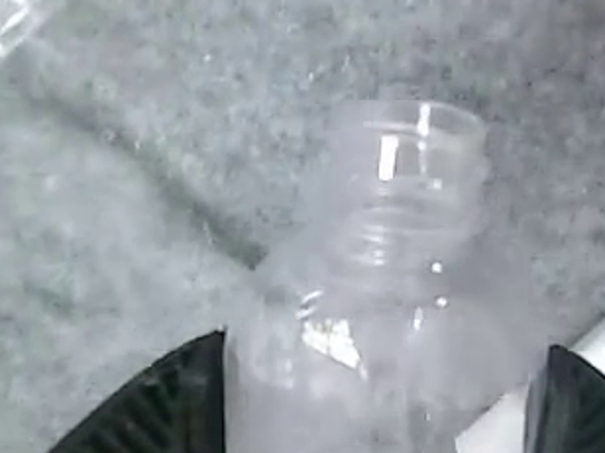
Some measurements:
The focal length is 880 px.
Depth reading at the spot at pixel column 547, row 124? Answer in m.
Approx. 0.155 metres.
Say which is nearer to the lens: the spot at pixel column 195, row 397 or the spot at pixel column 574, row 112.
The spot at pixel column 195, row 397.
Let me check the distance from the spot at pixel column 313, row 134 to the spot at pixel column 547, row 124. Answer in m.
Approx. 0.042 metres.
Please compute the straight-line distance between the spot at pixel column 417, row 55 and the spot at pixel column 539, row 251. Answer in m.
Approx. 0.045 metres.
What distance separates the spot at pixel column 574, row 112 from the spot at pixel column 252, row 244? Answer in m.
Approx. 0.064 metres.
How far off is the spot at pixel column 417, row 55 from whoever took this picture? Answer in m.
Approx. 0.151 metres.
